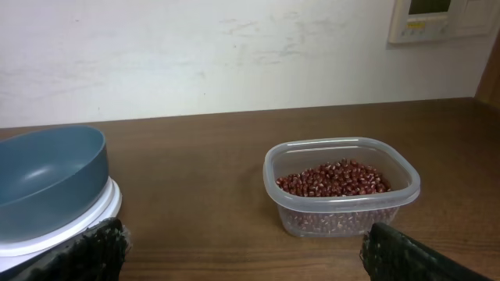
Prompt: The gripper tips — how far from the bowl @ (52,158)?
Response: 0.382 meters, roughly.

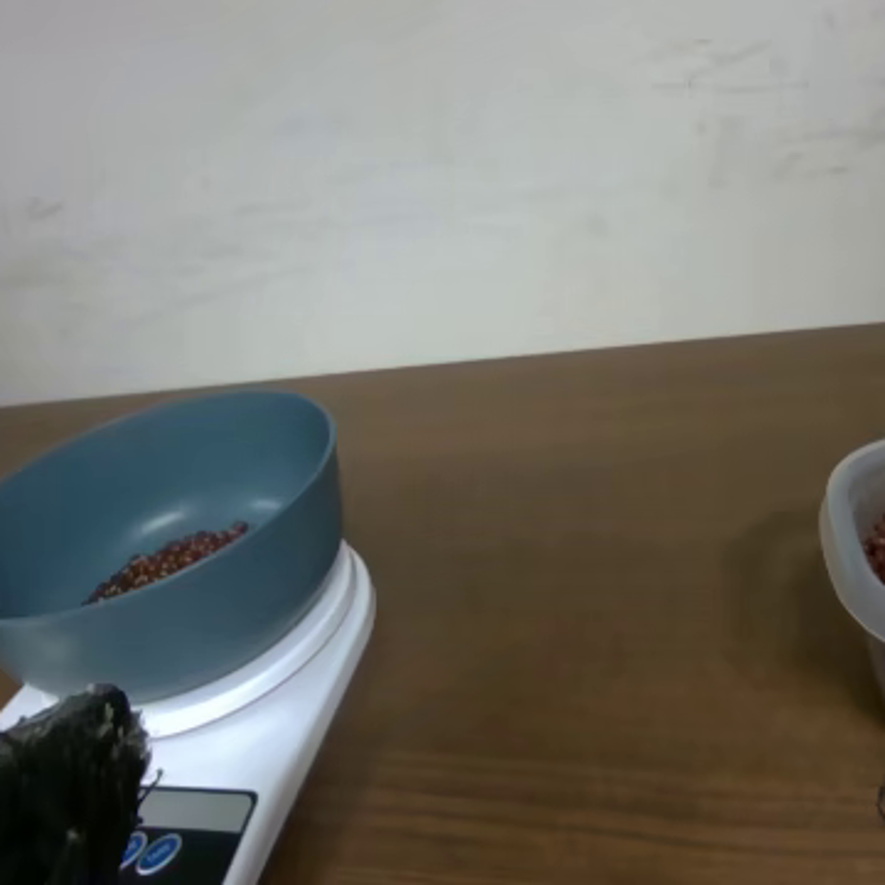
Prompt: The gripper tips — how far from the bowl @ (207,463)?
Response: 0.353 meters, roughly.

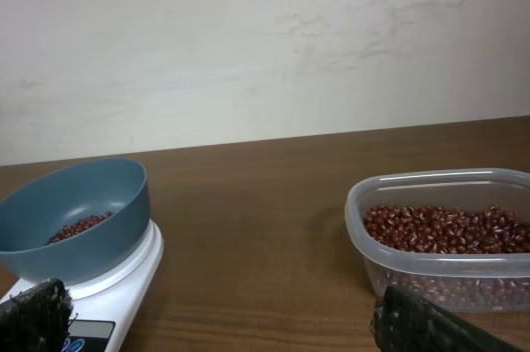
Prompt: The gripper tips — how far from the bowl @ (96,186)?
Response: 0.352 meters, roughly.

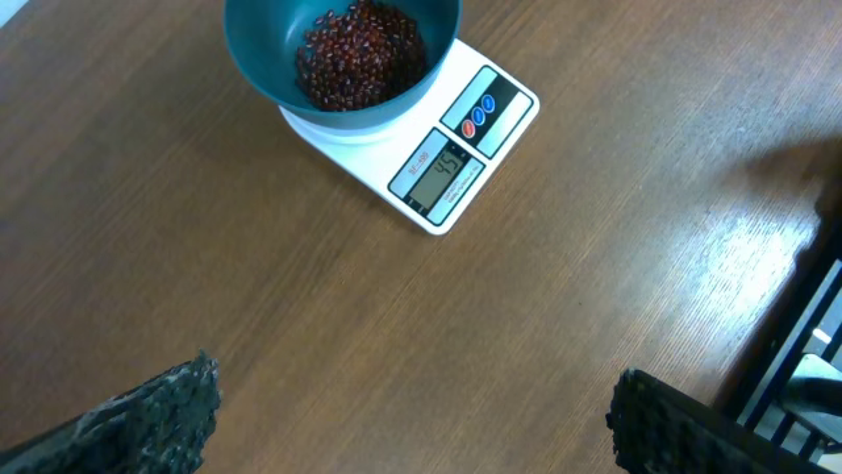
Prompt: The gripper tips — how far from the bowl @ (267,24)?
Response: 0.337 meters, roughly.

